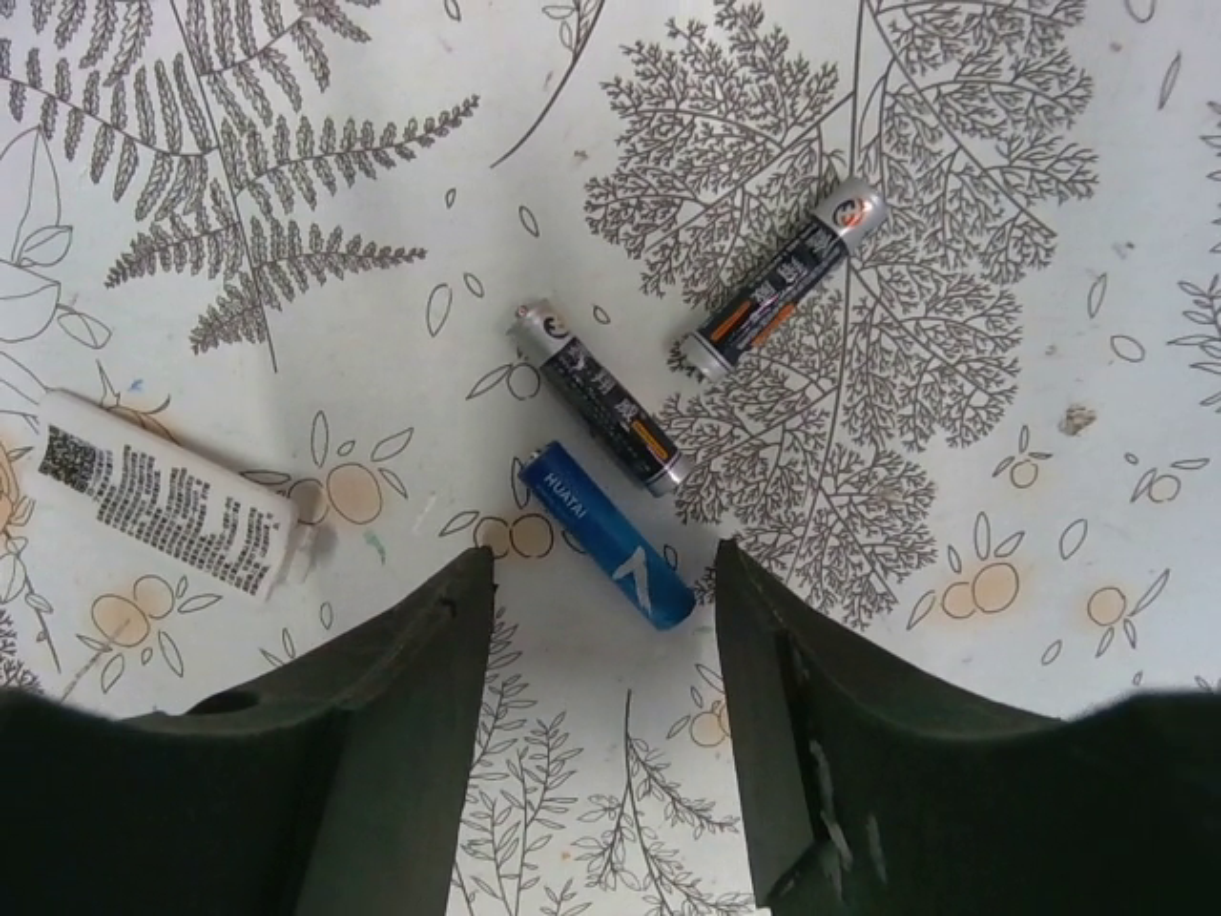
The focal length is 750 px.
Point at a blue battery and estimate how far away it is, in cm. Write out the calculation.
Location: (554, 476)
Opposite edges: (534, 455), (682, 619)
Apparent size = sqrt((682 - 534)^2 + (619 - 455)^2) = 221 px
True size: about 4.5 cm
Distance from the camera = focal length * true size / apparent size = 750 * 4.5 / 221 = 15.3 cm
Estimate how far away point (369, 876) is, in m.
0.073
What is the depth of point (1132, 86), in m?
0.129
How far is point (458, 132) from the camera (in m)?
0.133
